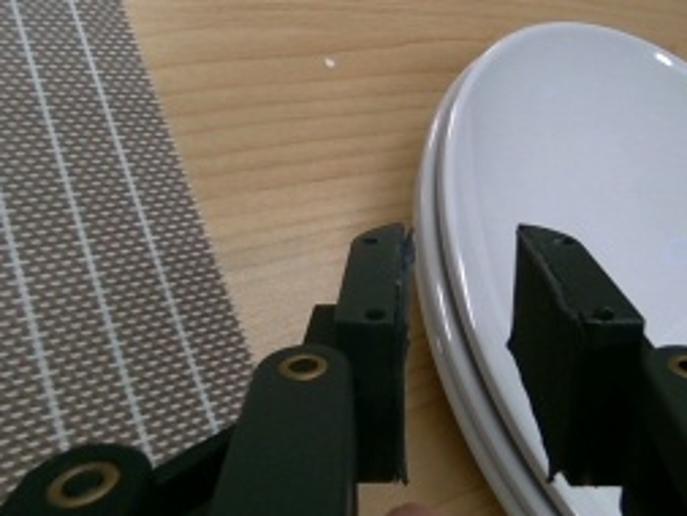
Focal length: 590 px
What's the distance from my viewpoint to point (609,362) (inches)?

2.7 inches.

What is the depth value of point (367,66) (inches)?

7.5 inches.

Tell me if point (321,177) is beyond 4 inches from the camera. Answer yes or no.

Yes.

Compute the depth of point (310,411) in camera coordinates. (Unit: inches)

2.5 inches.

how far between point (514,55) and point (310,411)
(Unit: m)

0.152 meters.

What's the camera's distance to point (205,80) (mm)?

163 millimeters.

